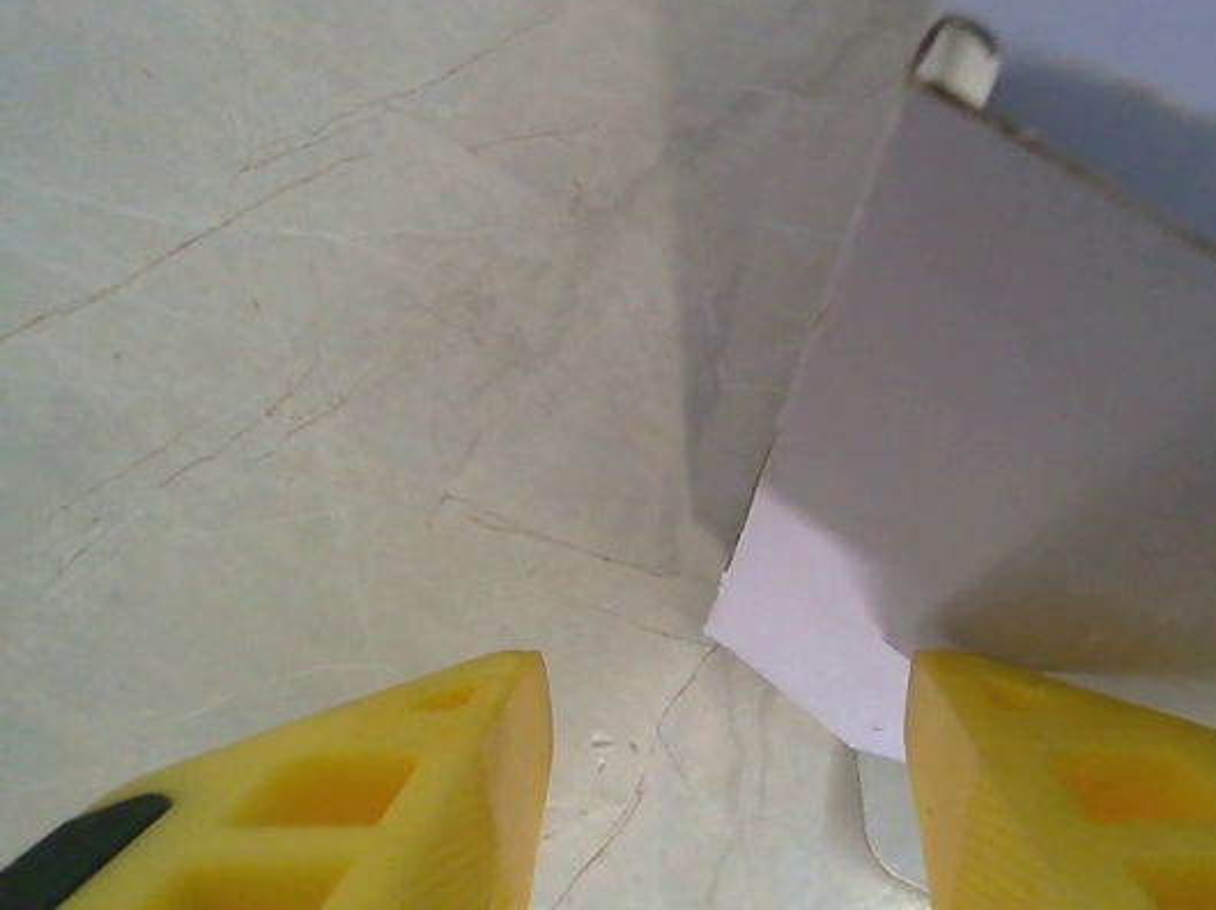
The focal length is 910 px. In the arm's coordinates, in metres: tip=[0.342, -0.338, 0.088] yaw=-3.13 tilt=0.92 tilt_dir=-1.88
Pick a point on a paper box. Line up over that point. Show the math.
Paper box: at (1104, 428)
Going straight down, the gripper lands at: (579, 718)
Error right in the image ≈ 0.008 m
Error up in the image ≈ 0.016 m
Image right, in the arm's axes = (cos(yaw), sin(yaw)) = (cos(-3.13), sin(-3.13)) = (-1.000, -0.012)
Image up, in the arm's axes = (-sin(yaw), cos(yaw)) = (0.012, -1.000)
Move = error right × image right + error up × image up = 0.008 × (-1.000, -0.012) + 0.016 × (0.012, -1.000) = (-0.008, -0.016) m
Target = tip + move = (0.342, -0.338) + (-0.008, -0.016) = (0.334, -0.354) m
Length of the move = √((-0.008)² + (-0.016)²) = 0.018 m
Already lined up (within 0.02 m)? 0.018 < 0.02, so yes
